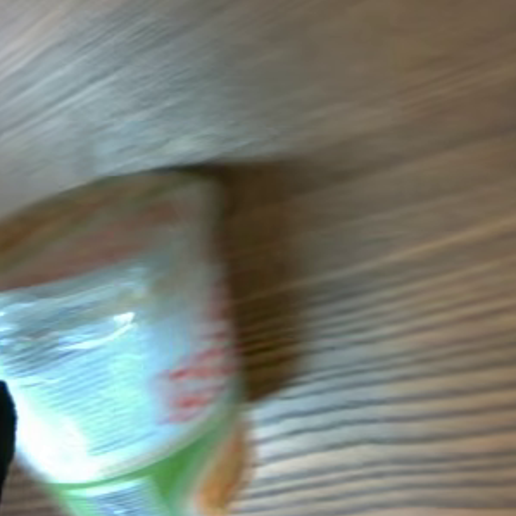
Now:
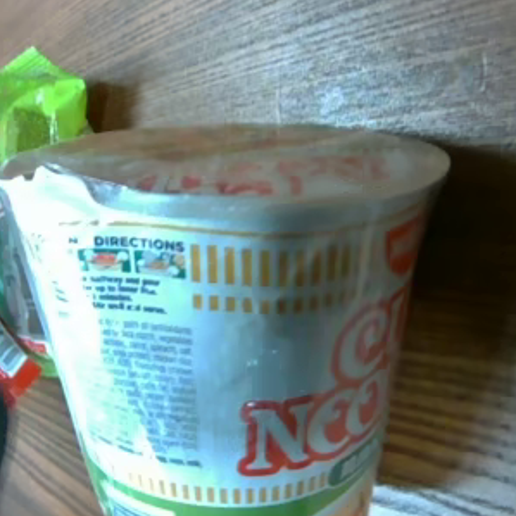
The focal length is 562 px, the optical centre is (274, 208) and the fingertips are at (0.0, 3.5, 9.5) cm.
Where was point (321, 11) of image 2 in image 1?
[73, 85]
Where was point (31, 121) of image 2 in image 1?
out of view
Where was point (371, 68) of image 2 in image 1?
[128, 119]
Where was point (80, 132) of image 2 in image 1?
out of view
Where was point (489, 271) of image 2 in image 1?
[258, 229]
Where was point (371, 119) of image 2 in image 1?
[140, 156]
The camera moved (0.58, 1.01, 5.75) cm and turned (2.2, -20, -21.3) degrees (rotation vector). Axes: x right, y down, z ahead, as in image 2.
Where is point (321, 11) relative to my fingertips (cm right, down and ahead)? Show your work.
Same point in image 1: (73, 85)
Lens distortion: small
With the camera's turn undone = (73, 85) rotated by (-2.2, 20, 21.3) degrees = (324, 86)
Parallax in y = 86 - 11 = 75 px
Pixels from centre = 86 - 208 = -122 px
Depth = (focal length · move down - pixels from centre · move ahead) / parallax = (562 · 1.01 - (-122) · 5.75) / 75 = (567.62 - (-701.5)) / 75 = 1269.12 / 75 = 16.9 cm
Right of the camera = (x - centre x) · depth / focal length = (321 - 274) · 16.9 / 562 = 1.4 cm
Down from the camera = (y - centre y) · depth / focal length = (11 - 208) · 16.9 / 562 = -5.9 cm
From the fingertips = (right, down, depth) - fingertips = (1.4, -5.9, 16.9) - (0.0, 3.5, 9.5) = (1.4, -9.4, 7.4) cm
If I closed now, would that point be between the fingertips? no
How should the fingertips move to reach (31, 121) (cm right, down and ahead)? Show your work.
Same point in image 1: out of view, so can't triangulate
Depth ≈ 25.9 cm
Right of the camera = (x - centre x) · depth / focal length = (31 - 274) · 25.9 / 562 = -11.2 cm
Down from the camera = (y - centre y) · depth / focal length = (121 - 208) · 25.9 / 562 = -4.0 cm
From the fingertips = (right, down, depth) - fingertips = (-11.2, -4.0, 25.9) - (0.0, 3.5, 9.5) = (-11.2, -7.5, 16.4) cm
If I closed now, would that point be between the fingertips? no
